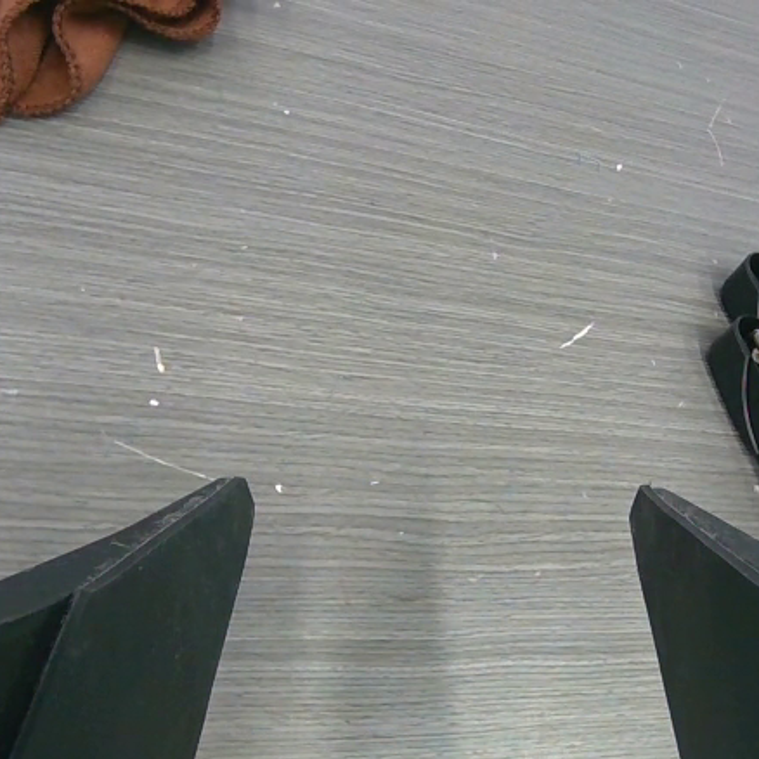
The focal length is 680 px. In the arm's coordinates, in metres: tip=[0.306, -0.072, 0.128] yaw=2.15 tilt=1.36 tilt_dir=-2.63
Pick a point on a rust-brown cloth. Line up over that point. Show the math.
Rust-brown cloth: pixel (26, 56)
Spot straight below the gripper: (344, 598)
Offset right in the picture: about -0.150 m
Offset up in the picture: about 0.197 m
Picture right, in the arm's axes = (cos(yaw), sin(yaw)) = (cos(2.15), sin(2.15)) = (-0.547, 0.837)
Picture up, in the arm's axes = (-sin(yaw), cos(yaw)) = (-0.837, -0.547)
Move = offset right * picture right + offset up * picture up = -0.150 * (-0.547, 0.837) + 0.197 * (-0.837, -0.547) = (-0.083, -0.233) m
New position = tip + move = (0.306, -0.072) + (-0.083, -0.233) = (0.223, -0.305) m
Distance to move = sqrt((-0.083)^2 + (-0.233)^2) = 0.247 m
Lined up to begin with (within 0.02 m)? 0.247 >= 0.02, so no
